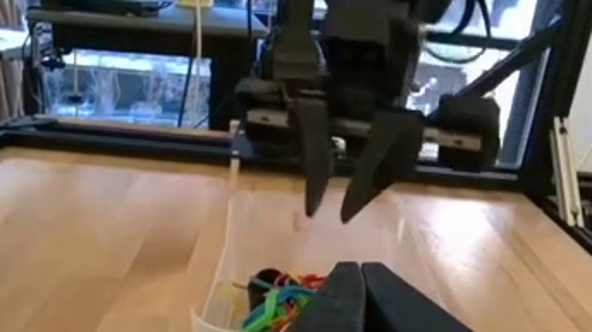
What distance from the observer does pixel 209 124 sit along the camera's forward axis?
47.86 inches

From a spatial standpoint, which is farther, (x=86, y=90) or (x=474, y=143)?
(x=86, y=90)

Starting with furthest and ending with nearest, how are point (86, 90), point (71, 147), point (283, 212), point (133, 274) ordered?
point (86, 90) → point (71, 147) → point (283, 212) → point (133, 274)

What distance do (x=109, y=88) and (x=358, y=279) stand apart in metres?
2.970

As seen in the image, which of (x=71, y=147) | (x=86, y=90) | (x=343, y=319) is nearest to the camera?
(x=343, y=319)

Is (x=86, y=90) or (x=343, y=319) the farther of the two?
(x=86, y=90)

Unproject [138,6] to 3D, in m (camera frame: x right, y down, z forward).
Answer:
(-0.331, -0.335, 1.181)

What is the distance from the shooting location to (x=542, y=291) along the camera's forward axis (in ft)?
1.687

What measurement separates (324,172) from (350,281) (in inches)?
11.09

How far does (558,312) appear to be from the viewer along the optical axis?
0.478 metres

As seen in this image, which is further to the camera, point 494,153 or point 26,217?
point 26,217

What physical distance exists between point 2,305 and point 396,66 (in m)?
0.332

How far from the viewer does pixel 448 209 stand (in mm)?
697

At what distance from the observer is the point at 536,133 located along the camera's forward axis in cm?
77.2

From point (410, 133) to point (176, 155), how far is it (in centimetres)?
45.7

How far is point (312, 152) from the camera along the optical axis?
14.95 inches

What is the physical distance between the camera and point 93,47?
1194 mm

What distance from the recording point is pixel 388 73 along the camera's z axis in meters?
0.384

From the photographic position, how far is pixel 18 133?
29.59 inches

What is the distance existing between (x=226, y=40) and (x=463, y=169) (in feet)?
2.771

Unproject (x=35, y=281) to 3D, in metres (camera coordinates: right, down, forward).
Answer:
(-0.208, 0.092, 0.438)

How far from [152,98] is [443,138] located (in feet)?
8.762

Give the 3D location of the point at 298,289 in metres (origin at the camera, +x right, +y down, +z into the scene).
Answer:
(0.002, 0.088, 0.390)
